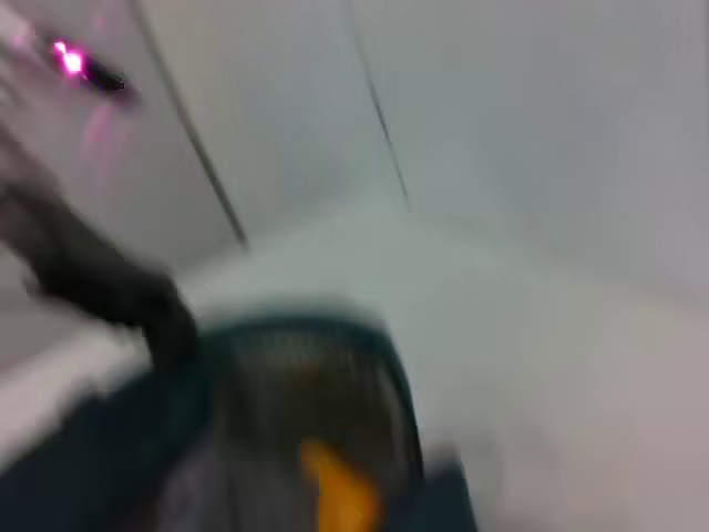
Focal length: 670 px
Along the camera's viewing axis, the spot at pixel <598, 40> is 0.44 m out.
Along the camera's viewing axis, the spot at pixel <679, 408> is 0.48 m out.
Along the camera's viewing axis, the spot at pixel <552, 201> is 0.57 m out.
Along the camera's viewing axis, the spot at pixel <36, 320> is 1.46 m out.
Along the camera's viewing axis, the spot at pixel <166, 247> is 1.52 m out.
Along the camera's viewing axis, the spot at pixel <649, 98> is 0.43 m out.
